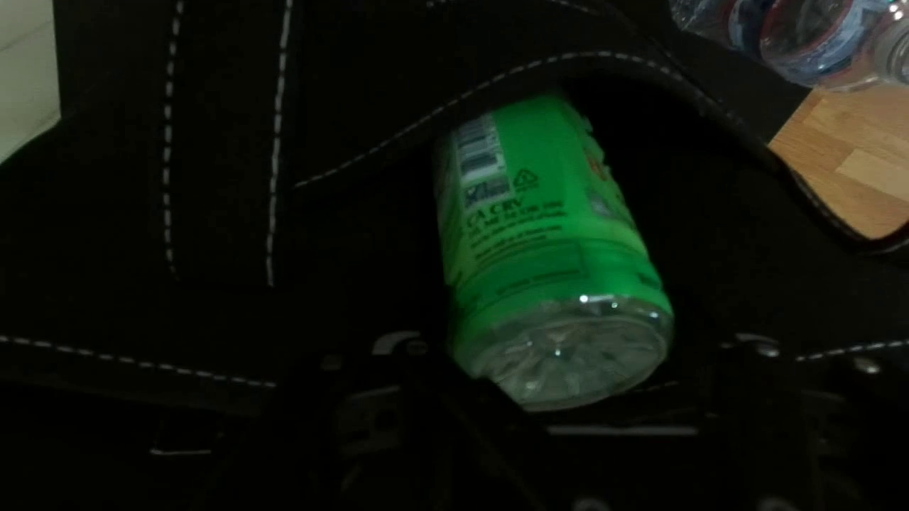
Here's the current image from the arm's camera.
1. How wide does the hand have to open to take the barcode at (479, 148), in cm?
1.5
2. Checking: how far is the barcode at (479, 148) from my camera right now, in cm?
17.8
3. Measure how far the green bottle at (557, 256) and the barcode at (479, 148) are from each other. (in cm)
5.6
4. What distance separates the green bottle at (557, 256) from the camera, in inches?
5.5
